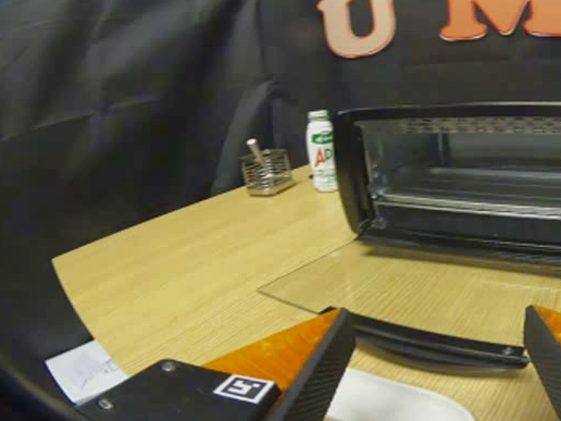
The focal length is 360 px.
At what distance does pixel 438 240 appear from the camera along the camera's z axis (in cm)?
32.0

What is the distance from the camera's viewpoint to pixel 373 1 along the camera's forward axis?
32.38 inches

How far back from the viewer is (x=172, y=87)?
1073 millimetres

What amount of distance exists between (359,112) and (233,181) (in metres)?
0.945

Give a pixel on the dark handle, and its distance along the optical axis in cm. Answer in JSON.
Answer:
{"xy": [440, 343], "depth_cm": 17.8}

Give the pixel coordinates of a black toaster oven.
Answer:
[527,183]

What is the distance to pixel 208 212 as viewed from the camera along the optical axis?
74.8cm

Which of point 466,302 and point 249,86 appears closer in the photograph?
point 466,302

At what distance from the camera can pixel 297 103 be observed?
1.180 meters

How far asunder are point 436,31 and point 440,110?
64.7cm

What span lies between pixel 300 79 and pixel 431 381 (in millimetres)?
1125

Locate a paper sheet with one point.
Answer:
(84, 370)

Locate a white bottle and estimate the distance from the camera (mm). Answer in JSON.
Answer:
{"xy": [323, 151], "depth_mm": 689}

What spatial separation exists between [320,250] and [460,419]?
1.013 feet

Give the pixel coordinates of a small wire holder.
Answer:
[265,171]

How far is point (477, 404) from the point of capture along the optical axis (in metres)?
0.156

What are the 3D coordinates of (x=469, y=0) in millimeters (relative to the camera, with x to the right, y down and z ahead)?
(388, -586, 622)

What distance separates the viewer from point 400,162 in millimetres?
404

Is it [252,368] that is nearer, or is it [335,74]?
[252,368]

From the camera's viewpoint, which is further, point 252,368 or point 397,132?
point 397,132

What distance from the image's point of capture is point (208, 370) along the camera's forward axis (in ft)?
0.318

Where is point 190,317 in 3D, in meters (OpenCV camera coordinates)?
(-0.104, 0.123, 0.354)
